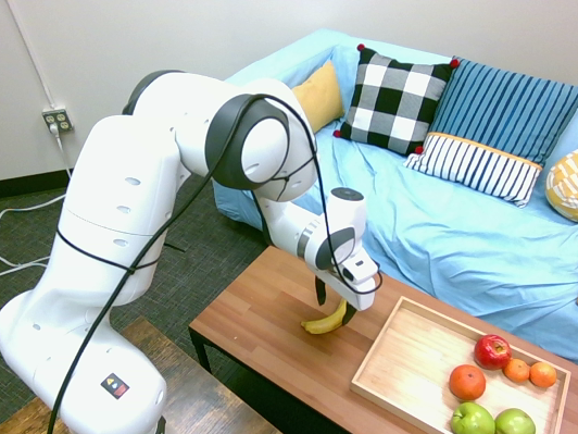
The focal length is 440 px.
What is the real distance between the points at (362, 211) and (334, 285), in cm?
21.6
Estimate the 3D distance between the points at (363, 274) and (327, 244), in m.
0.146
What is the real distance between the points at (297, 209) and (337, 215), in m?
0.089
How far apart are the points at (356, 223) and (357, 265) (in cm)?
10.2
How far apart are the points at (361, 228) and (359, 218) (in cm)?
3.2
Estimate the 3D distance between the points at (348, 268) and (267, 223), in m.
0.201
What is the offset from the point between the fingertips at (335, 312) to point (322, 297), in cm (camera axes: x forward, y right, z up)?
0.3, -3.3, 3.8
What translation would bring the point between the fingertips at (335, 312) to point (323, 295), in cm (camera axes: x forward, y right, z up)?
0.0, -3.0, 4.4
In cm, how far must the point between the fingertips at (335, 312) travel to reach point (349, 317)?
6.2
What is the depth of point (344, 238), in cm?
84.2
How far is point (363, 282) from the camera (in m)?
0.943
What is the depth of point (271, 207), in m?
0.814
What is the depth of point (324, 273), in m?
1.042
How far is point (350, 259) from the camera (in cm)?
94.2
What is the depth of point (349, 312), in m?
1.031
